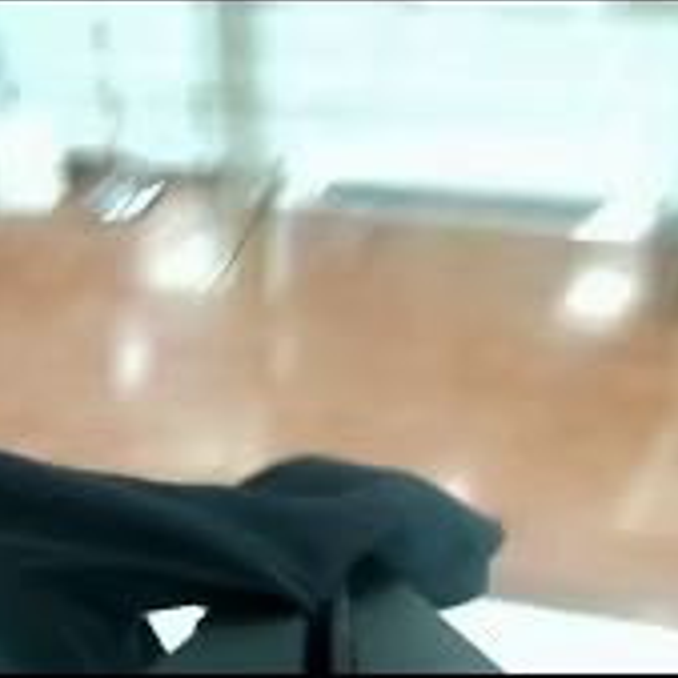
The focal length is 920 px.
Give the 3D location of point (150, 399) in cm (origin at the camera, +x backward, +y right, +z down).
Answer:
(-113.0, -23.4, 7.5)

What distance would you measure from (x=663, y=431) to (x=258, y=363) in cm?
50.3

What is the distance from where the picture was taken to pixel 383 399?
3.724 feet

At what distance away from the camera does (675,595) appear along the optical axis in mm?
891

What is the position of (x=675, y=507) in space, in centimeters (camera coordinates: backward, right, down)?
(-98.7, 36.0, 18.1)

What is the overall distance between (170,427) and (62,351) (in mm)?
224

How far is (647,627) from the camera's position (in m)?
0.858

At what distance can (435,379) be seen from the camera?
116.8 centimetres

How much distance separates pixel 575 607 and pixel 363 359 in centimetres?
44.5

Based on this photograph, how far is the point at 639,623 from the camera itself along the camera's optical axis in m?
0.862

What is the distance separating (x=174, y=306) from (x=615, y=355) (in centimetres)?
60.3

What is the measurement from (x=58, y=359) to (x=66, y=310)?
0.115 metres

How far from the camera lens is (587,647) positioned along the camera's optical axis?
83.8cm

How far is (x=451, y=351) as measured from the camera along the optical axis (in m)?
1.215

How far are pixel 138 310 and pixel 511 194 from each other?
0.642 meters

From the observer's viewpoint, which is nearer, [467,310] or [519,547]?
[519,547]

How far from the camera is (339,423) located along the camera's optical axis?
109.6 centimetres

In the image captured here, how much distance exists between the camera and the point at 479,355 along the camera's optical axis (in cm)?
120.9

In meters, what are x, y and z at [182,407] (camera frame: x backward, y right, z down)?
(-1.117, -0.191, 0.084)
